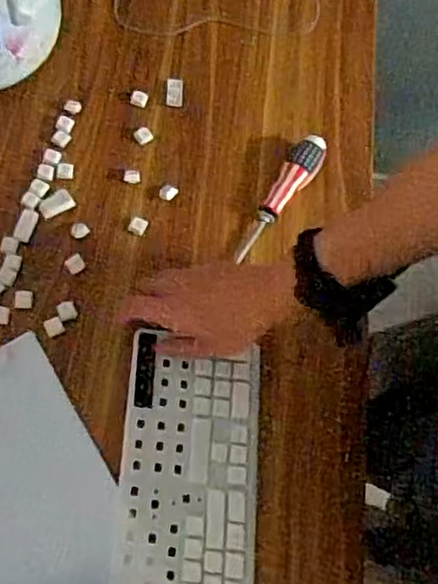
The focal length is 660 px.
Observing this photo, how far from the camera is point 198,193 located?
72.8cm

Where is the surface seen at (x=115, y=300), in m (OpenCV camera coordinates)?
(-0.107, 0.009, 0.672)

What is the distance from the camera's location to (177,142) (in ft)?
2.507

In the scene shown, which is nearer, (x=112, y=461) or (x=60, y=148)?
(x=112, y=461)

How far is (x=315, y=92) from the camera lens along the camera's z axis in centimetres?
89.9

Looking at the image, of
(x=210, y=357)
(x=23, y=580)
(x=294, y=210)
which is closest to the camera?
(x=23, y=580)

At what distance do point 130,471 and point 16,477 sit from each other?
0.105m

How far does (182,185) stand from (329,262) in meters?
0.263

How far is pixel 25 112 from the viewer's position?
0.753 m

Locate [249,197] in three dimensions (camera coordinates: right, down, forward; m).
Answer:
(0.035, -0.109, 0.754)

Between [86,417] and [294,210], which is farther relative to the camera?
[294,210]

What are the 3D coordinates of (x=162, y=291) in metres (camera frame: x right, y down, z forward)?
(-0.057, -0.001, 0.666)

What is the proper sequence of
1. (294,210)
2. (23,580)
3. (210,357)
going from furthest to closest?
1. (294,210)
2. (210,357)
3. (23,580)

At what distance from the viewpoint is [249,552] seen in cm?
61.9

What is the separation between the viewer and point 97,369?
65.1 centimetres

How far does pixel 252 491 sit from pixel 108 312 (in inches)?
8.61

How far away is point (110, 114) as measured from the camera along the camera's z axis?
75.9 centimetres

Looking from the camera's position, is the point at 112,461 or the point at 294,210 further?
the point at 294,210

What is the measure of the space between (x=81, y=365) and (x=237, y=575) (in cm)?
23.6

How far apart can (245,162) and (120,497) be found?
38.2 centimetres

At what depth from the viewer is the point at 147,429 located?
639 mm

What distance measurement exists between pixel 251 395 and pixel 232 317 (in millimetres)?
78

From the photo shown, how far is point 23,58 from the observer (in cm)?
70.0
